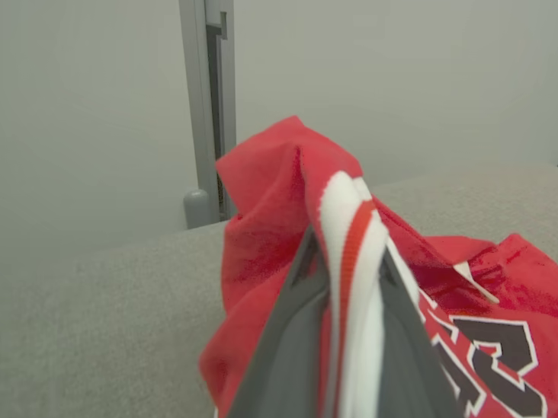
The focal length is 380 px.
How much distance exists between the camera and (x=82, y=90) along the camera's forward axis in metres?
0.50

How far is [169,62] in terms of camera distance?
51.8 cm

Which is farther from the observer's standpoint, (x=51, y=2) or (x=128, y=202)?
(x=128, y=202)

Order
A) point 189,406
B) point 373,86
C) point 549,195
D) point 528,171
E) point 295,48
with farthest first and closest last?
point 373,86
point 295,48
point 528,171
point 549,195
point 189,406

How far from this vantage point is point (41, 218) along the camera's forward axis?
1.858 feet

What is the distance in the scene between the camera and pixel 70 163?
21.33 inches

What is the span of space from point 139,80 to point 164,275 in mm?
321

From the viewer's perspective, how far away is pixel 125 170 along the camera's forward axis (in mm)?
573

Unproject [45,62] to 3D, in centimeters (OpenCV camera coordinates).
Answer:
(-26.4, -16.9, 47.3)

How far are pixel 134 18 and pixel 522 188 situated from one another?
20.61 inches

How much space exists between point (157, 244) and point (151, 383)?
14.4cm

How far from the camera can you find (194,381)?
21.4cm

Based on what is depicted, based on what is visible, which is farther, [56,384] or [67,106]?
[67,106]

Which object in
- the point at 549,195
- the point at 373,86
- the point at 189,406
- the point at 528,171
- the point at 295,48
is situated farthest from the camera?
the point at 373,86

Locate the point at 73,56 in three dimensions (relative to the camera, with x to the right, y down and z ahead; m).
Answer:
(-0.237, -0.178, 0.479)

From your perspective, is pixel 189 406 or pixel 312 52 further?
pixel 312 52

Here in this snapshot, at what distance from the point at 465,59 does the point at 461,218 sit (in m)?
0.47

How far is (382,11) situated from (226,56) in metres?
0.26

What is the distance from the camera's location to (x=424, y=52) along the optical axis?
0.64m

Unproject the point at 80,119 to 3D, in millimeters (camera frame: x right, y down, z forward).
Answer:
(-246, -113, 518)

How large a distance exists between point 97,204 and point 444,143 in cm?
65.9

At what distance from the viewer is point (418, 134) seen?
0.74m

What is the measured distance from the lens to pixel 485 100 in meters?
0.76
